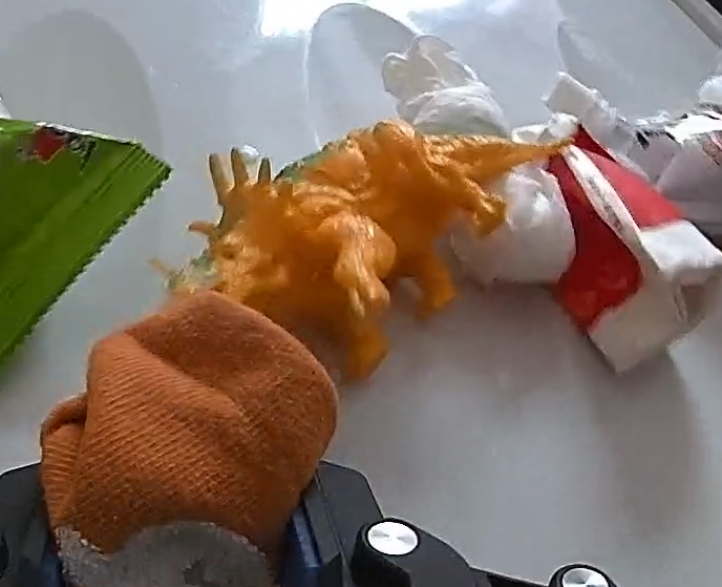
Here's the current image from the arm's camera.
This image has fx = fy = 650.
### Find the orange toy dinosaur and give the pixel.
column 338, row 224

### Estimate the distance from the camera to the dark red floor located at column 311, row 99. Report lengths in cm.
Not in the image

